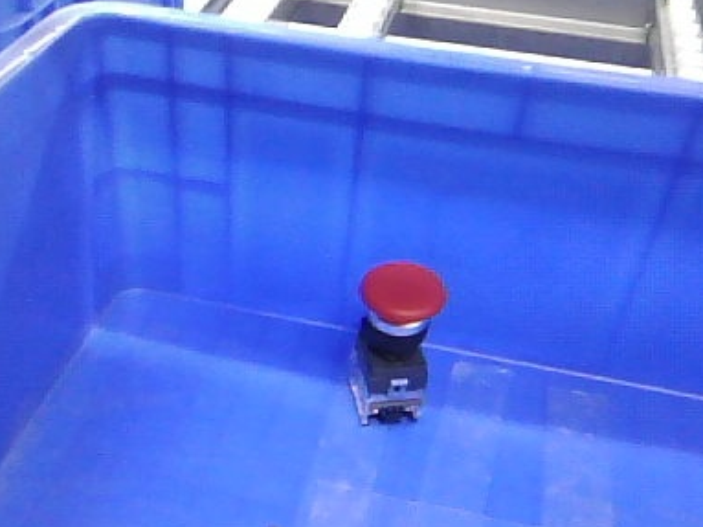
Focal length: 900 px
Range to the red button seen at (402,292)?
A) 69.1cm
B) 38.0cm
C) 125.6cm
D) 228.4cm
B) 38.0cm
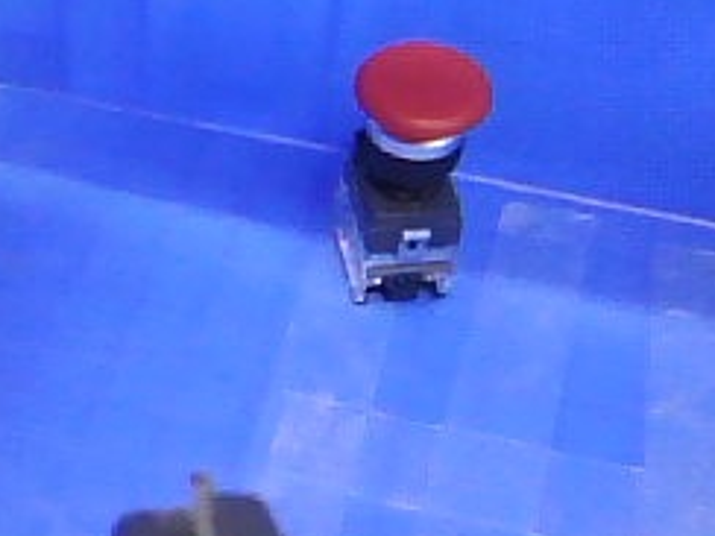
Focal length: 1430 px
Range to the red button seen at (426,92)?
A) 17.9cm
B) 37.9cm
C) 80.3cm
B) 37.9cm
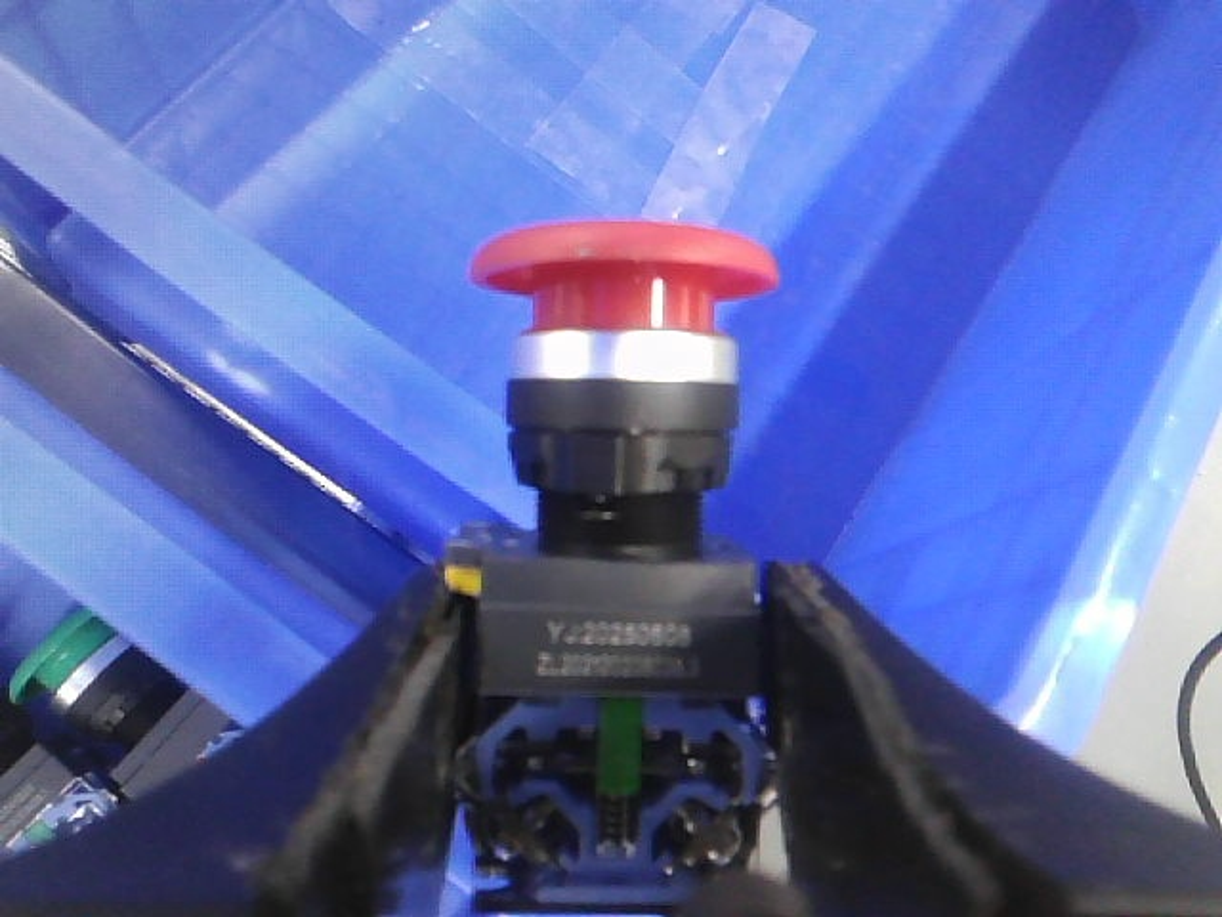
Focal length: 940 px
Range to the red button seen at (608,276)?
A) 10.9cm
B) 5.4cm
A) 10.9cm
